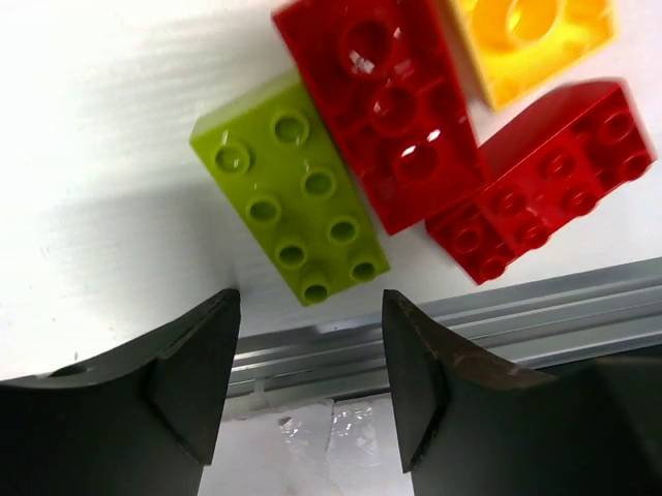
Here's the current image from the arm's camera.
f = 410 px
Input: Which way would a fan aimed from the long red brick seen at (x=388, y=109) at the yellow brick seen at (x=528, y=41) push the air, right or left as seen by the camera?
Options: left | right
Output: right
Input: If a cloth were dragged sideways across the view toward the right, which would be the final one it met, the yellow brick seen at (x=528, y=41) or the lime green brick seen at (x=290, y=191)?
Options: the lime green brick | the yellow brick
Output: the yellow brick
